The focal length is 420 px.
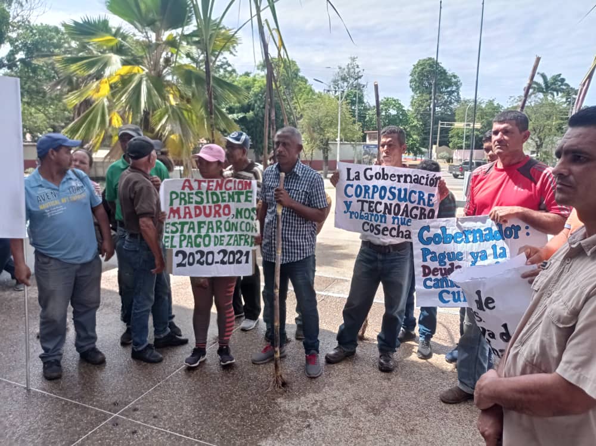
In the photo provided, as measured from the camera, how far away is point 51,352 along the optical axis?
3395 millimetres

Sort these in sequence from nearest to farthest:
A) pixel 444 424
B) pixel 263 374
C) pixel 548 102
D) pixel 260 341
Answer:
pixel 444 424 < pixel 263 374 < pixel 260 341 < pixel 548 102

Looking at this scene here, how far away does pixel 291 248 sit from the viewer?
3.36m

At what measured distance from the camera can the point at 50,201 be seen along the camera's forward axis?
3240 mm

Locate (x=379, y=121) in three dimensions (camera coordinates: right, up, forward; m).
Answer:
(0.78, 0.97, 4.04)

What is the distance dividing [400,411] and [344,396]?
0.41 meters

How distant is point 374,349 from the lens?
3.93m

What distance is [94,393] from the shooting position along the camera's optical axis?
3.13 m

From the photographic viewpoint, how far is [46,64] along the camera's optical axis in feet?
70.7

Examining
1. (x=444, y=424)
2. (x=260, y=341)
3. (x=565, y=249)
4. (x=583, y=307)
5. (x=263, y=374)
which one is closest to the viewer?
(x=583, y=307)

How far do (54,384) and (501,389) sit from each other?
324 cm

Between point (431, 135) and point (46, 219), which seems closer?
point (46, 219)

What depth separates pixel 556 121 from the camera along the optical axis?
96.4ft

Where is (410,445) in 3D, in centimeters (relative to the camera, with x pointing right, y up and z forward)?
(68, -136, 258)

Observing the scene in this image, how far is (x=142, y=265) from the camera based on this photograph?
3516 mm

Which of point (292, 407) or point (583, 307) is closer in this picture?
point (583, 307)

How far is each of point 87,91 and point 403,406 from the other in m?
8.67

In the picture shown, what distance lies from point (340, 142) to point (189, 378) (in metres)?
33.4

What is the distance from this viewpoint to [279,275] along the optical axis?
3.44 m

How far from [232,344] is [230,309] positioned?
58 cm

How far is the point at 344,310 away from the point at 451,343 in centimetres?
121

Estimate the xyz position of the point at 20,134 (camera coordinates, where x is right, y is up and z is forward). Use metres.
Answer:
(-1.90, 0.60, 2.90)

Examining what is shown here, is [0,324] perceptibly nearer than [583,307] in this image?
No
